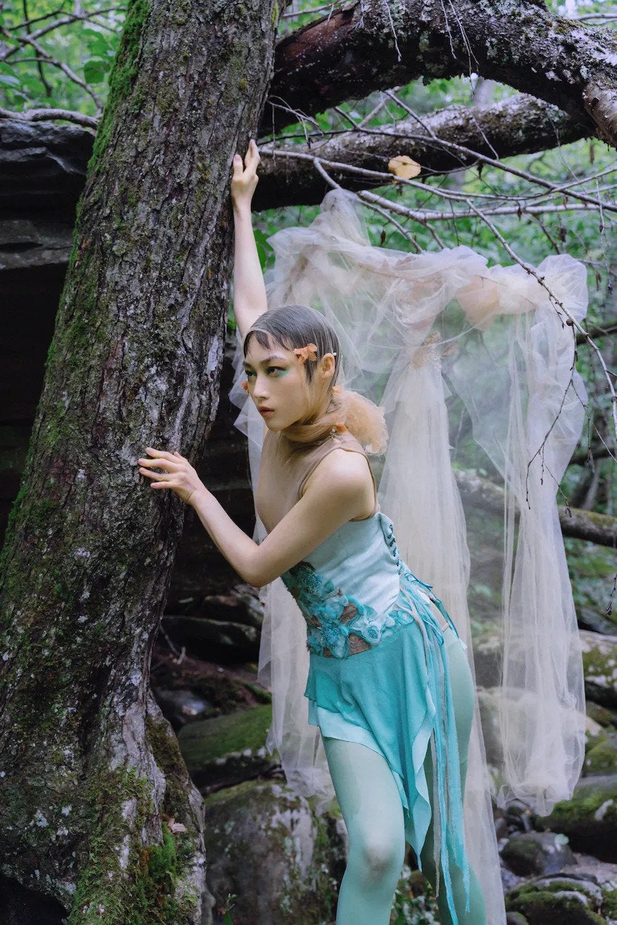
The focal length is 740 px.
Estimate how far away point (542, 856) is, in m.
3.927
